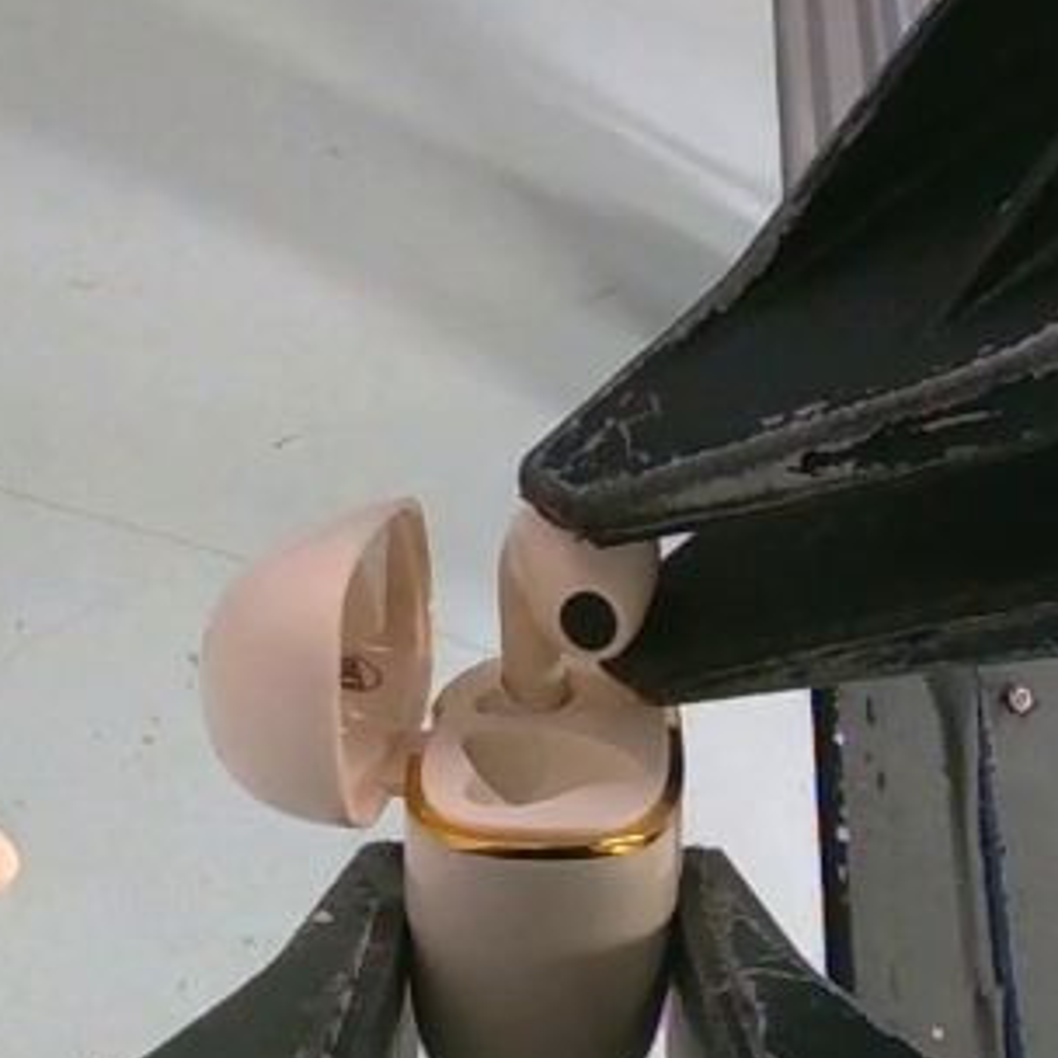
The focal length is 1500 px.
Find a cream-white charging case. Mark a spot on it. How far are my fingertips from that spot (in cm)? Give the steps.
Where the fingertips would meet: pixel (555, 883), depth ≈ 14.9 cm
Cream-white charging case: pixel (534, 784), depth ≈ 12.1 cm
Forward = object depth - fingertip depth = 12.1 - 14.9 = -2.8 cm
Right of the fingertips ≈ -0.1 cm
Down from the fingertips ≈ -1.1 cm
Straight-line distance = sqrt(forward^2 + right^2 + down^2) = sqrt((-2.8)^2 + (-0.1)^2 + (-1.1)^2) = 3.0 cm
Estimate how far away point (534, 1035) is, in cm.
12.0
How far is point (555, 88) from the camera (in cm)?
52.1
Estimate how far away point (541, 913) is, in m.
0.115
